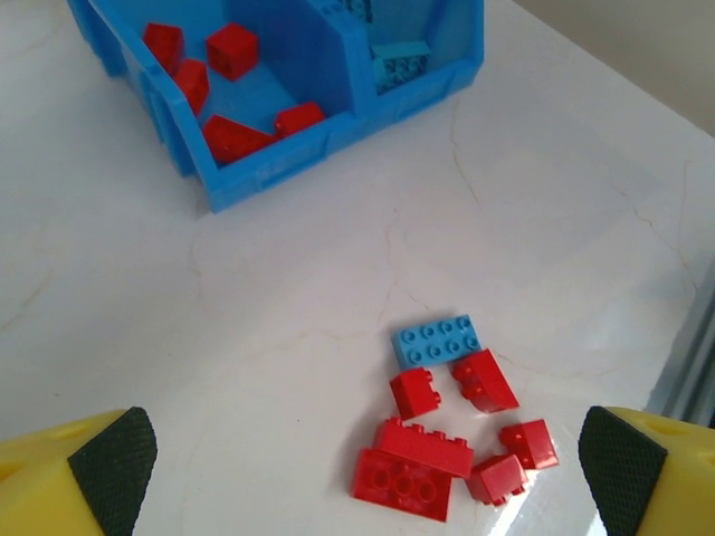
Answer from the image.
**Question:** A gripper heading camera-left to come level with the single light-blue brick at pixel (439,340) halts here. Which error is this, stopped short or overshot?
**Answer:** Overshot.

**Question:** If someone said the camera shows the single light-blue brick at pixel (439,340) on the gripper's left, would you agree or disagree?
**Answer:** Disagree.

